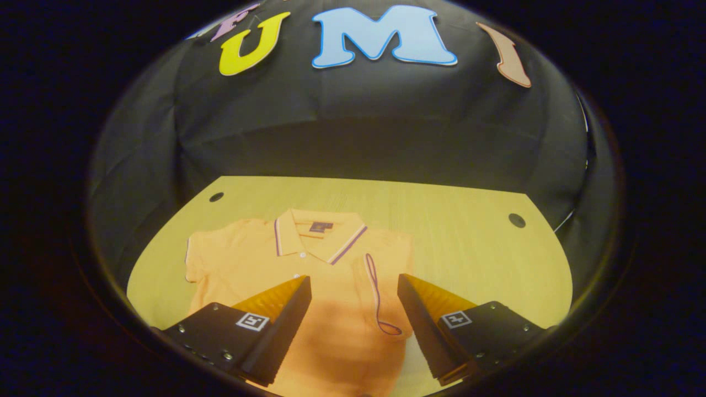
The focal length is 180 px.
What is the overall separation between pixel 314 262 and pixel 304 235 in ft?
0.235

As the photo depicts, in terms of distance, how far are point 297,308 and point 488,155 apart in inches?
20.35

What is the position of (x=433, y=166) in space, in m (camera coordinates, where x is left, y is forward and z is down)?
(-0.203, 0.407, -0.108)

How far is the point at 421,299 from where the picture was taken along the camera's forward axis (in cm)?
9.9

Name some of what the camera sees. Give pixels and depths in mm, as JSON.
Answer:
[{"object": "orange polo shirt", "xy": [326, 280], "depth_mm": 217}, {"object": "wooden table", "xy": [469, 242], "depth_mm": 254}]

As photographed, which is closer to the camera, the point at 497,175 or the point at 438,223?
the point at 438,223

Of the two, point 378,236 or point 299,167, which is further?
point 299,167

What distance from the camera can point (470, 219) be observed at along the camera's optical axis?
0.990 feet

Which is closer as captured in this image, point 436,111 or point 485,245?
point 485,245

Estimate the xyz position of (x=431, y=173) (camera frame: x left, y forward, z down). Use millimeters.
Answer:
(-202, 422, -87)

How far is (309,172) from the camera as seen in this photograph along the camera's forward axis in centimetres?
48.7

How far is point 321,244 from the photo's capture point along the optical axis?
0.903ft

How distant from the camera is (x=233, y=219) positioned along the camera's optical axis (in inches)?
13.37

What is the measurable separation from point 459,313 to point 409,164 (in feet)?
1.329

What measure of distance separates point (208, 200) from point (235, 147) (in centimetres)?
22.0

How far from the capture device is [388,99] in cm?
33.0

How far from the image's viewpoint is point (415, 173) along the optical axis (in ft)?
1.415

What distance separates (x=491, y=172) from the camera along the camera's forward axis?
1.212 feet
